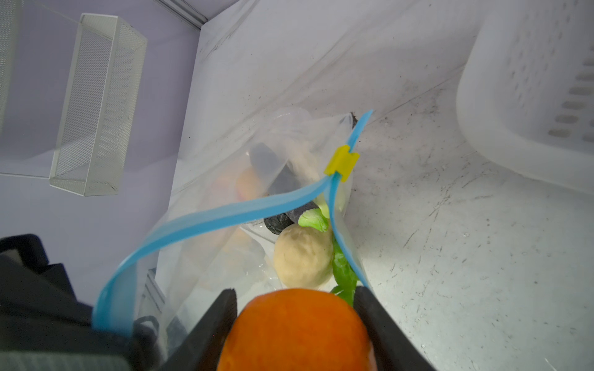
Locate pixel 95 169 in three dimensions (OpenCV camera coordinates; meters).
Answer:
(-0.379, -0.017, 0.398)

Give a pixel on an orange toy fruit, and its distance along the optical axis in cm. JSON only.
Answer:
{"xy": [295, 331], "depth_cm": 6.7}

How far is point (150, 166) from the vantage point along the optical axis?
593 mm

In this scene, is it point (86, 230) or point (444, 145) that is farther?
point (86, 230)

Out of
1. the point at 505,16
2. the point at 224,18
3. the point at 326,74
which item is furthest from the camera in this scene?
the point at 224,18

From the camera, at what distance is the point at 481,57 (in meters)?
0.104

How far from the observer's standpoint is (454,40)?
0.202 m

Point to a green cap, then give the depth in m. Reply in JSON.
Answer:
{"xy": [314, 219], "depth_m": 0.173}

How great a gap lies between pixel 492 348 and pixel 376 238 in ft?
0.364

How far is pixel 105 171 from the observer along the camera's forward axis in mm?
415

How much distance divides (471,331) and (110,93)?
60.5 cm

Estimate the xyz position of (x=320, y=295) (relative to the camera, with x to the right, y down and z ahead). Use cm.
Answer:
(1.0, 4.1, 7.9)

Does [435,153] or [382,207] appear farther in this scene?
[382,207]

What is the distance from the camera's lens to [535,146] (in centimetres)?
9.0

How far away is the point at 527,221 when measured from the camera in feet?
0.518

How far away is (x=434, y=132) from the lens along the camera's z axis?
0.203 m

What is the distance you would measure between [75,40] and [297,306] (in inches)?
26.65

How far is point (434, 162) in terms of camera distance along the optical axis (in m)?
0.200

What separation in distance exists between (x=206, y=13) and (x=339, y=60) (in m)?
0.531
